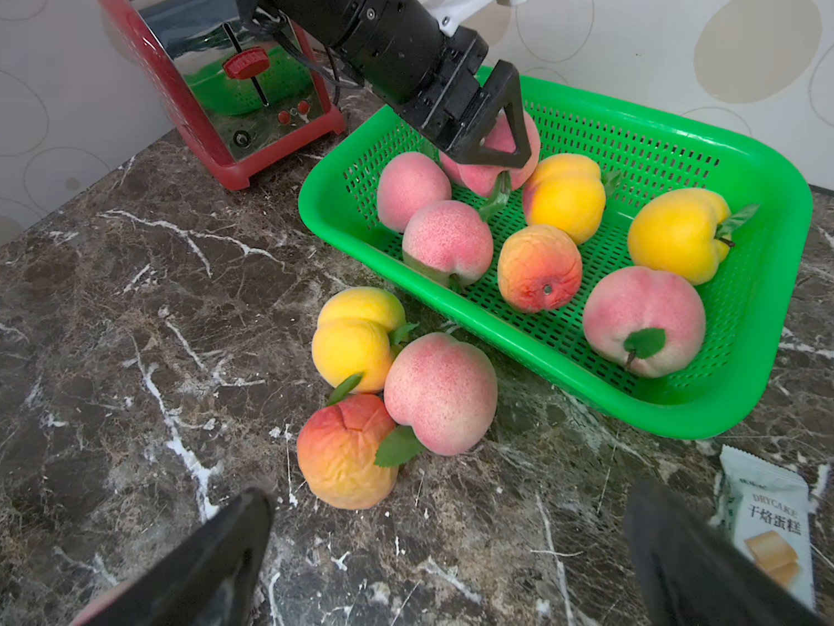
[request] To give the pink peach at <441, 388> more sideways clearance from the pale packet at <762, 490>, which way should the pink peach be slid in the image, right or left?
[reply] left
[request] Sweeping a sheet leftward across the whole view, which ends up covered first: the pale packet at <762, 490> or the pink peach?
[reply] the pale packet
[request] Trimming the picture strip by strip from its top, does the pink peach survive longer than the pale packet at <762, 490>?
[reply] no
